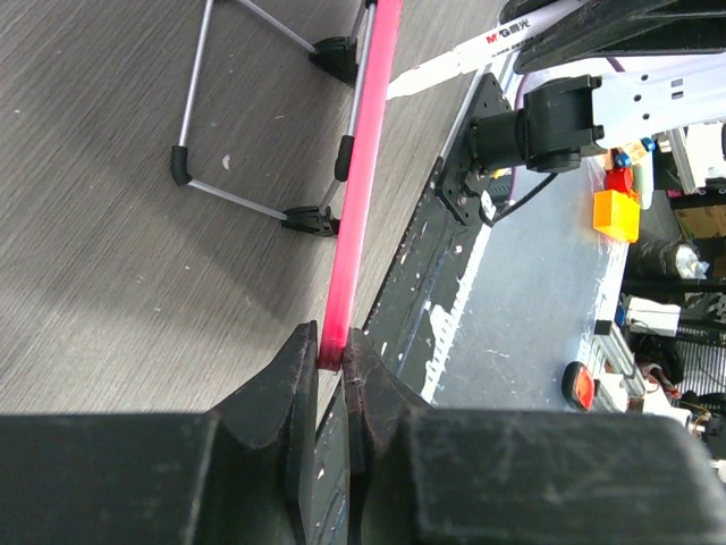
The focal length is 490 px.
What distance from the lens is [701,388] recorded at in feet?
11.23

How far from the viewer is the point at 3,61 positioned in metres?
0.25

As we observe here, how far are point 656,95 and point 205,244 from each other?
40.3 centimetres

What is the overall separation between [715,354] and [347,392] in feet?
13.56

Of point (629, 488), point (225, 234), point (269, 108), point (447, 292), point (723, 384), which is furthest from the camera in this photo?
point (723, 384)

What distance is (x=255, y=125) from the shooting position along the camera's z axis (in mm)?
372

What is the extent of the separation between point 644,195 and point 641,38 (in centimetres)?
91.2

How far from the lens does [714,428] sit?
97.2cm

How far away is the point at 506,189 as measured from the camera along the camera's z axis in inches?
25.63

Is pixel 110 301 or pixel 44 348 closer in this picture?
pixel 44 348

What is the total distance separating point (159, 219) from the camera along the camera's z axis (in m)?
0.32

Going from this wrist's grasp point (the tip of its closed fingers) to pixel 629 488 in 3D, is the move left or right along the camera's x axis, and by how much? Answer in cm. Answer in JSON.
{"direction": "right", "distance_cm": 2.8}

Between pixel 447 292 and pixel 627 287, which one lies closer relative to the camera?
pixel 447 292

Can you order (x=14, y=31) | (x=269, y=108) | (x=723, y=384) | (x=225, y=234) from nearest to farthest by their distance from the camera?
(x=14, y=31) → (x=225, y=234) → (x=269, y=108) → (x=723, y=384)

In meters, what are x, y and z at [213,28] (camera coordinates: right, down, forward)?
(-0.108, -0.175, 0.346)

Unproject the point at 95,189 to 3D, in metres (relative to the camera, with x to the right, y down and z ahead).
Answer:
(-0.161, -0.050, 0.286)

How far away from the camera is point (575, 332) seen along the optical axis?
32.46 inches

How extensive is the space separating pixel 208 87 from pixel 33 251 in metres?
0.16

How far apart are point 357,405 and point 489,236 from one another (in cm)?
56.4

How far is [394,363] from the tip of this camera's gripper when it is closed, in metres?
0.34

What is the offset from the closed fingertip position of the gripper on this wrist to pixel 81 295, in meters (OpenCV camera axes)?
(-0.155, -0.005, 0.130)

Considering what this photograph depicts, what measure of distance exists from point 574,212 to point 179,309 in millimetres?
704

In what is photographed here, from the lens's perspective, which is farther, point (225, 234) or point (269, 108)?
point (269, 108)

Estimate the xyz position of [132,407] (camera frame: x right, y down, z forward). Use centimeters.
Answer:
(-14.6, 8.5, 29.9)

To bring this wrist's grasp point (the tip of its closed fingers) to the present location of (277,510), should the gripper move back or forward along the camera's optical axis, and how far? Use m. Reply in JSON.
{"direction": "back", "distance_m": 0.087}

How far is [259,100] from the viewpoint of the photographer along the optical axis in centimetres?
37.4

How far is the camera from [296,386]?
0.09m
